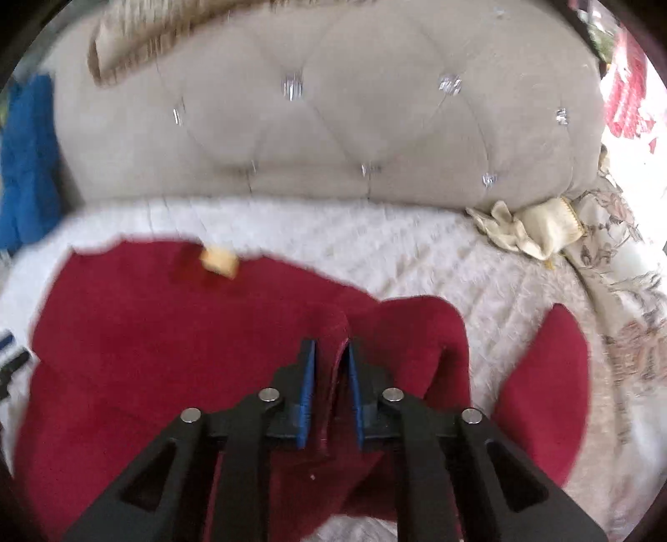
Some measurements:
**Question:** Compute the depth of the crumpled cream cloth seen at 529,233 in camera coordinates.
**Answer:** About 0.248 m.

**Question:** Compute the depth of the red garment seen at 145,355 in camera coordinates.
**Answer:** About 0.143 m.

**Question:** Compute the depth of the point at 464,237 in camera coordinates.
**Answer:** About 0.268 m.

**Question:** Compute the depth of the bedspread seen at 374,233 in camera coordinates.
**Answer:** About 0.271 m.

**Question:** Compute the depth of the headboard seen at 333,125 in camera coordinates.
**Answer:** About 0.233 m.

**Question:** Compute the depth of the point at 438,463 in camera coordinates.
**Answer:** About 0.048 m.

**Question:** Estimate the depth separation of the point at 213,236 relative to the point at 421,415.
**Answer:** Close to 0.205 m.

